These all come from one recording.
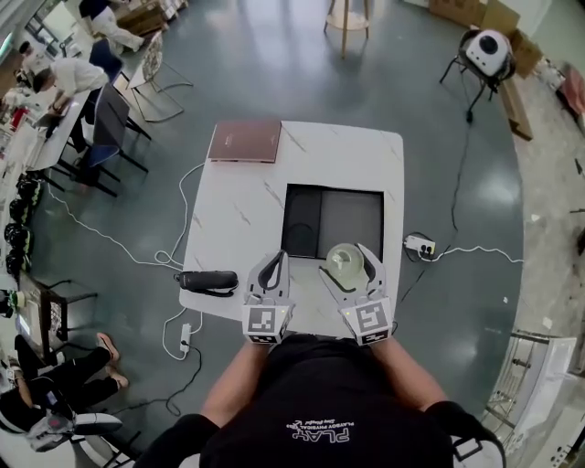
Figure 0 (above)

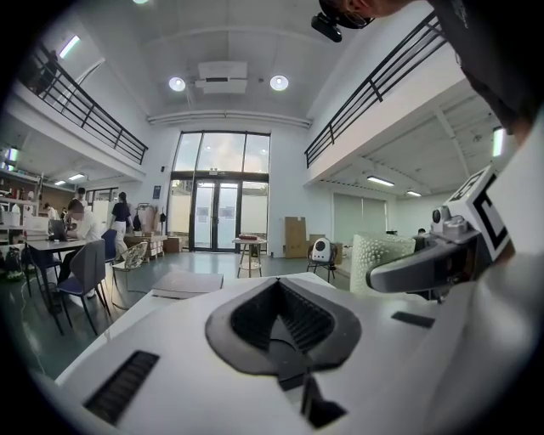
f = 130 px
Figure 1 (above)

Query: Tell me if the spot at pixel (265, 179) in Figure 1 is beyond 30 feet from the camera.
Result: no
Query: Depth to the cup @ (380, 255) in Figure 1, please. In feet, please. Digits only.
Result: 0.3
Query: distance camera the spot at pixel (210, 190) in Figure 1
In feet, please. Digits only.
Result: 13.0
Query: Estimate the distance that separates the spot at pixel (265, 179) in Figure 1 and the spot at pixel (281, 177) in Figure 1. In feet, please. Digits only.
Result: 1.8
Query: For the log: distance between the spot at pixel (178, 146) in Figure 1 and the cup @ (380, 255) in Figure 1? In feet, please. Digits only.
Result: 18.6
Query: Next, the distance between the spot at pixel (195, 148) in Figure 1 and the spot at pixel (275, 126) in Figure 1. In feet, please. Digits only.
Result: 10.0
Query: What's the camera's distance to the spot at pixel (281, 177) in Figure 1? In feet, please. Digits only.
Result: 13.6
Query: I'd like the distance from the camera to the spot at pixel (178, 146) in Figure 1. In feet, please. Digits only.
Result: 12.1
